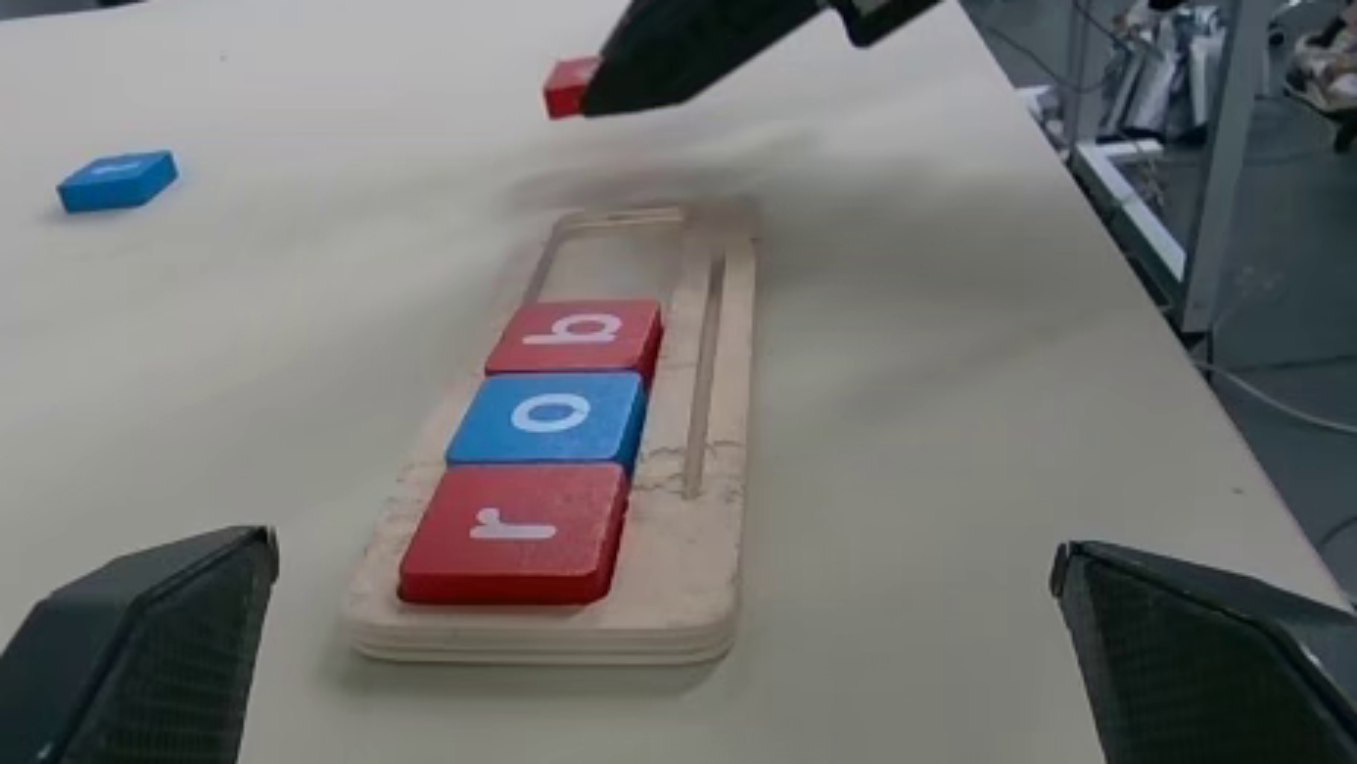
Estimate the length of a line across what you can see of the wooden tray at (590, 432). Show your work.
Actual size: about 5.6 cm
Opposite edges: (426, 426), (743, 439)
Size in pixels = sqrt((743 - 426)^2 + (439 - 426)^2) = 317 px
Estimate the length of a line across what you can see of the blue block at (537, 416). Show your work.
Actual size: about 3.0 cm
Opposite edges: (466, 414), (642, 420)
Size in pixels = sqrt((642 - 466)^2 + (420 - 414)^2) = 176 px
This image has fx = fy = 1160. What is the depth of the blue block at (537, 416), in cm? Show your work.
Depth = focal length * actual size / size in pixels = 1160 * 3.0 / 176 = 19.8 cm
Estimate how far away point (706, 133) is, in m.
0.331
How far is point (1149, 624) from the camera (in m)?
0.087
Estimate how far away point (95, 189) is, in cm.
36.0
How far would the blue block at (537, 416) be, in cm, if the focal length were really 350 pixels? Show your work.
Depth = focal length * actual size / size in pixels = 350 * 3.0 / 176 = 6.0 cm
